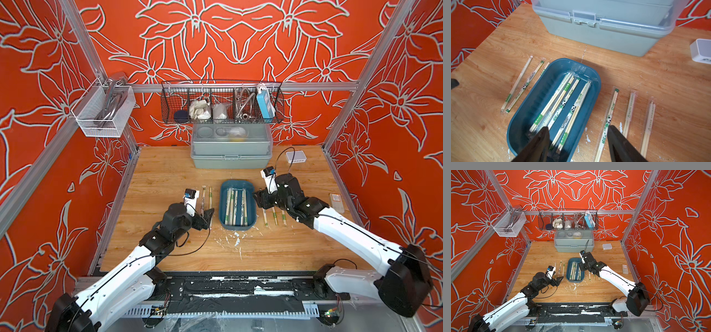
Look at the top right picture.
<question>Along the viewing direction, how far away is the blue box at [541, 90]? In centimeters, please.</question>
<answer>27.9</answer>
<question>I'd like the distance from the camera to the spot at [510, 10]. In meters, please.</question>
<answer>0.623</answer>
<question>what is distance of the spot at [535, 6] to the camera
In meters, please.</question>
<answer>0.322</answer>
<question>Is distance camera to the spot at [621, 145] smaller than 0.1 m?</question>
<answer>yes</answer>
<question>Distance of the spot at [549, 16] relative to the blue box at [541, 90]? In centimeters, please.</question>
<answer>24.2</answer>
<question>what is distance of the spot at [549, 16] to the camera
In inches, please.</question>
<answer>12.7</answer>
